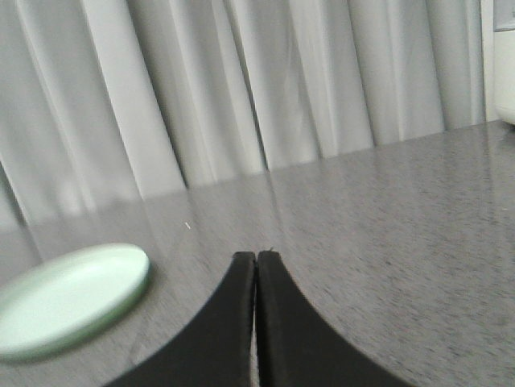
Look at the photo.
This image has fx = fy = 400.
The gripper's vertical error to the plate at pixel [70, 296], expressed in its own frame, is 22.6 centimeters down.
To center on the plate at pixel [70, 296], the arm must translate left.
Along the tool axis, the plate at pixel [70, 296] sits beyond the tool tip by 29.3 centimeters.
